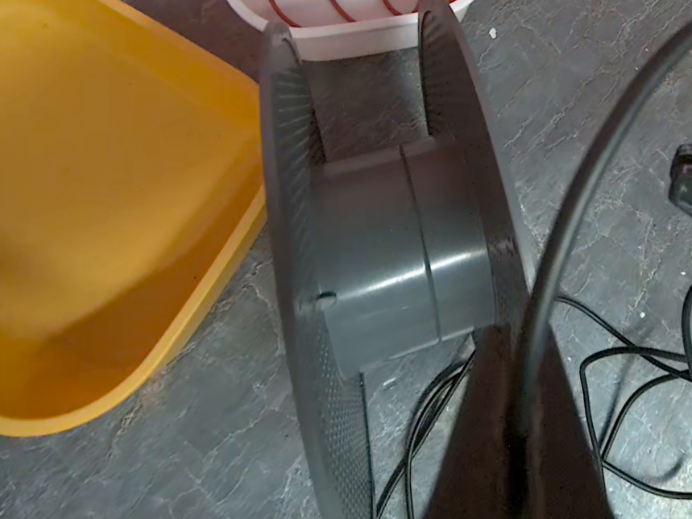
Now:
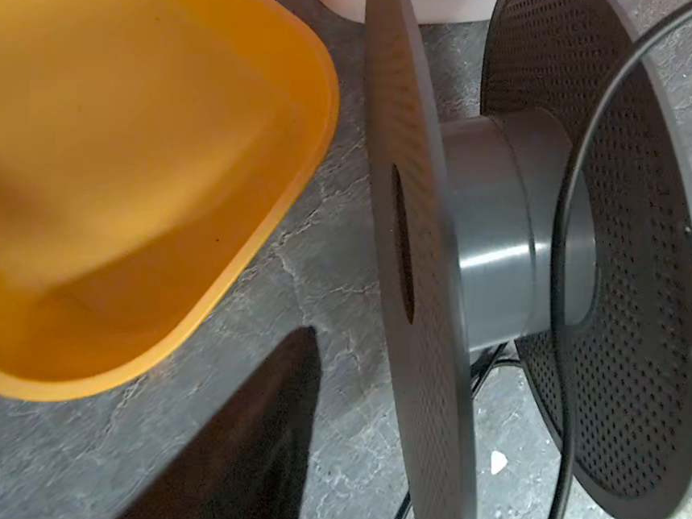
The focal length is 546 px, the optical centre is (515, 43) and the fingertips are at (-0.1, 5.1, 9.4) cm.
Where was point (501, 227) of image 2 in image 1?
[391, 251]
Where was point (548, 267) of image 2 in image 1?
[446, 281]
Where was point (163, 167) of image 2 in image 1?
[141, 215]
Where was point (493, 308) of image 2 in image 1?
[396, 322]
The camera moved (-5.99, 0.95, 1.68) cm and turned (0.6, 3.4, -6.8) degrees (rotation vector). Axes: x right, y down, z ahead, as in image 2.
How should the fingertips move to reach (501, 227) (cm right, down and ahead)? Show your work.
In image 1: (391, 251)
Lens distortion: small
Without the rotation = (391, 251) rotated by (-0.6, -3.4, 6.8) degrees = (331, 243)
Disparity in x = 331 - 501 = -170 px
Pixels from centre = 331 - 515 = -184 px
Depth = (focal length * move right - pixels from centre * move ahead) / disparity = (546 * (-5.99) - (-184) * 1.68) / (-170) = (-3270.54 - (-309.12)) / (-170) = -2961.42 / (-170) = 17.4 cm
Right of the camera ≈ -0.4 cm
Down from the camera ≈ 5.5 cm
From the fingertips = (right, down, depth) - fingertips = (-0.4, 5.5, 17.4) - (-0.1, 5.1, 9.4) = (-0.3, 0.4, 8.0) cm
If I closed now, would that point be between the fingertips? no
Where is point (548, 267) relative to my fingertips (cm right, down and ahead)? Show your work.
In image 1: (446, 281)
Lens distortion: small
Without the rotation = (446, 281) rotated by (-0.6, -3.4, 6.8) degrees = (384, 279)
Disparity in x = 384 - 548 = -164 px
Pixels from centre = 384 - 515 = -131 px
Depth = (focal length * move right - pixels from centre * move ahead) / disparity = (546 * (-5.99) - (-131) * 1.68) / (-164) = (-3270.54 - (-220.08)) / (-164) = -3050.46 / (-164) = 18.6 cm
Right of the camera ≈ 1.1 cm
Down from the camera ≈ 7.1 cm
From the fingertips = (right, down, depth) - fingertips = (1.1, 7.1, 18.6) - (-0.1, 5.1, 9.4) = (1.2, 2.0, 9.2) cm
If I closed now, would that point be between the fingertips? no
